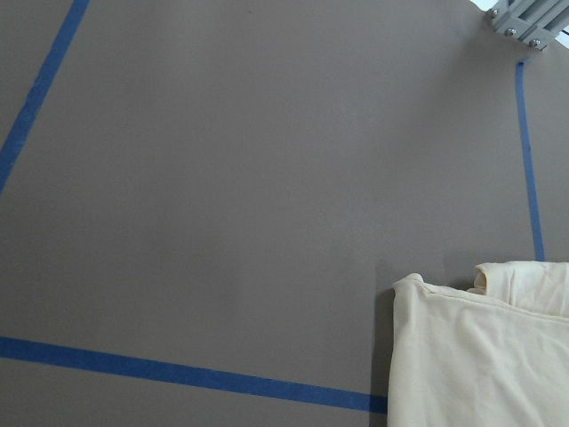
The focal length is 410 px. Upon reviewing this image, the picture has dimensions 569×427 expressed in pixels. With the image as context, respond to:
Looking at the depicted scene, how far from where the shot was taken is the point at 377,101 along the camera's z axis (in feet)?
1.130

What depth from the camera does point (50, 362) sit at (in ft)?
0.696

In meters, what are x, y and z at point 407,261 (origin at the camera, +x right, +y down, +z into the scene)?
(0.089, 0.033, 0.301)

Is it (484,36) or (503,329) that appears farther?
(484,36)

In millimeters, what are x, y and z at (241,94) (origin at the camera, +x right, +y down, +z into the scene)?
(-32, -90, 306)

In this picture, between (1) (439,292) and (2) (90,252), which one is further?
(1) (439,292)

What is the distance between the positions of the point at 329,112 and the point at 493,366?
0.217 m

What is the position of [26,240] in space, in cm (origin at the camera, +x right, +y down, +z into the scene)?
(-14.3, 1.4, 22.9)

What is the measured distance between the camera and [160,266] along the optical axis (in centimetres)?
24.6

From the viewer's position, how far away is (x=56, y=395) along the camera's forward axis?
20.8cm

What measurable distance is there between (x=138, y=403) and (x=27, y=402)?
0.053 m

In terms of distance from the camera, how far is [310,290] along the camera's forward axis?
0.269 m

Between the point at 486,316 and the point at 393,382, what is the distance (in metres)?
0.088

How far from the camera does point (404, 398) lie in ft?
0.829

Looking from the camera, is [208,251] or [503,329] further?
[503,329]

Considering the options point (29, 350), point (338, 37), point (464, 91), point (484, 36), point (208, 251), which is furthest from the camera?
point (484, 36)

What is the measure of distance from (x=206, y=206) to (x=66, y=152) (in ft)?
0.297

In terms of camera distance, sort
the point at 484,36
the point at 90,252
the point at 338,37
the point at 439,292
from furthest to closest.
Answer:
the point at 484,36 → the point at 338,37 → the point at 439,292 → the point at 90,252

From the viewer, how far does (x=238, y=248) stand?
0.264 meters

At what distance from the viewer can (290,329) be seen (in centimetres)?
25.6

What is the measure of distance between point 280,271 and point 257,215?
40mm

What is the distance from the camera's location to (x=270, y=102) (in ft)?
1.022

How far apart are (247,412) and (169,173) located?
0.152 metres
